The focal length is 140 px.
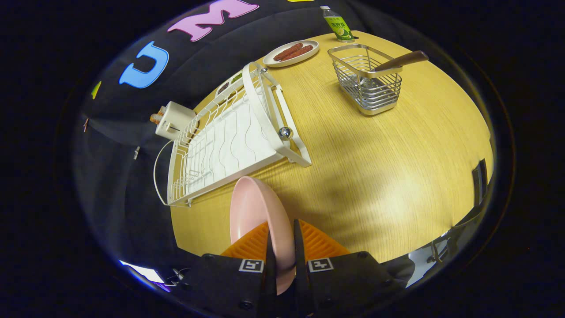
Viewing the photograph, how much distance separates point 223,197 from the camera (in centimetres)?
29.6

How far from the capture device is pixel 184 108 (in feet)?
1.61

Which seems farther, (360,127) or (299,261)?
(360,127)

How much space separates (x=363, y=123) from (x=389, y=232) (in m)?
0.19

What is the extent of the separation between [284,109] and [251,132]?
9.0cm

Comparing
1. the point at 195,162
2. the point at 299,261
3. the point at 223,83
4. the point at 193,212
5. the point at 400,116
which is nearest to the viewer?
the point at 299,261

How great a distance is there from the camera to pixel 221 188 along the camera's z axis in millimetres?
306

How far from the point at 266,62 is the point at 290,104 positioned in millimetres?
273

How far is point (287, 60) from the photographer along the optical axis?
11.84 inches

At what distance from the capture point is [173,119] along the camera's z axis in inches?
15.03

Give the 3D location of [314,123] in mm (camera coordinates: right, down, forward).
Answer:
(51, -84, 243)

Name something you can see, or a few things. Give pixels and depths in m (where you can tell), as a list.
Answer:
- brown wooden handle [404, 60]
- wire basket [368, 81]
- white dish rack [229, 141]: 0.330 m
- green-labelled bottle [337, 24]
- white boxy appliance [173, 119]: 0.380 m
- dark chair [479, 181]

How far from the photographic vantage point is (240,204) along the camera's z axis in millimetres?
235

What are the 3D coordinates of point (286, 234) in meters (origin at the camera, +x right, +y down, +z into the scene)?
(0.000, 0.062, 0.100)

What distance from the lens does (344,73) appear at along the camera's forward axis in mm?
161

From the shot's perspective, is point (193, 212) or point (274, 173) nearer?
point (274, 173)

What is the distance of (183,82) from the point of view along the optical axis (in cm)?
47.1
